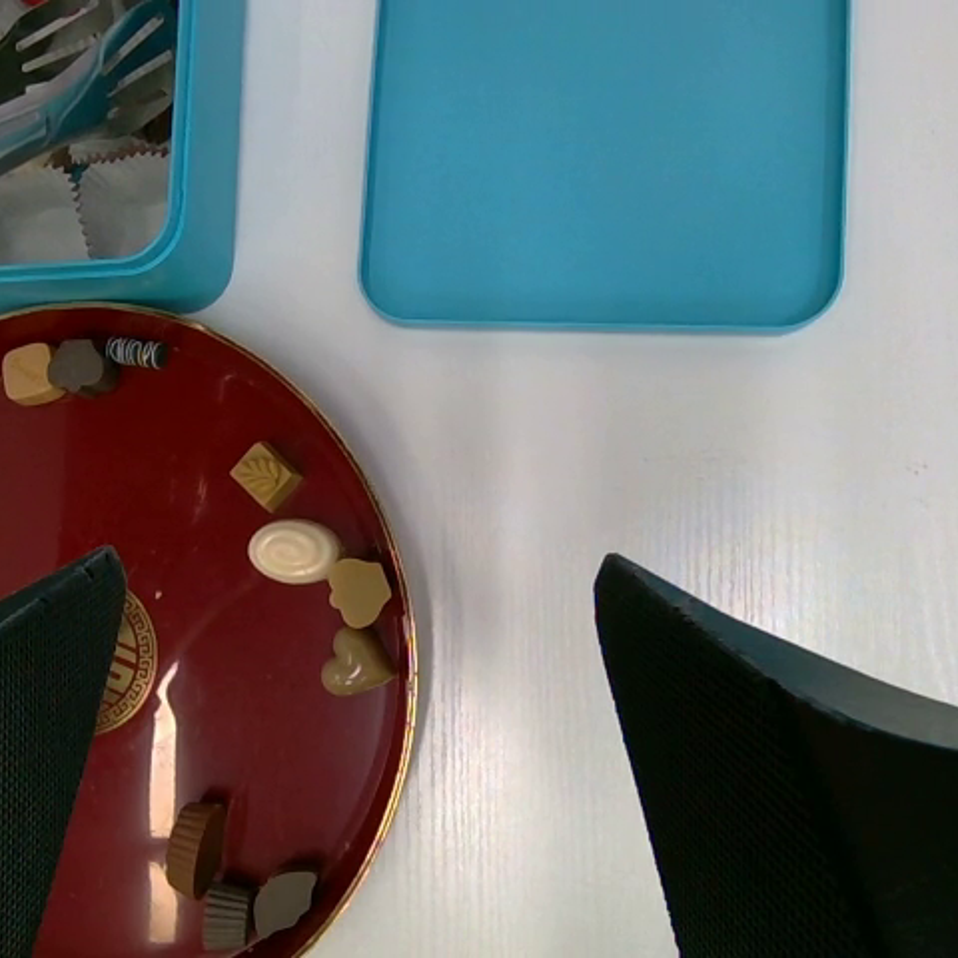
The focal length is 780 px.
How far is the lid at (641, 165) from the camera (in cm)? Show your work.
Physical span ≈ 19.0 cm
Edge pixels: (368, 165), (843, 165)
Span in the image = 843 − 368 = 475 px
Depth = focal length × physical span ÷ span in the image = 780 × 19.0 ÷ 475 = 31.2 cm
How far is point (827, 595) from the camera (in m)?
0.289
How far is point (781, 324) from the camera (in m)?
0.298
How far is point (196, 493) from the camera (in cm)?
33.9
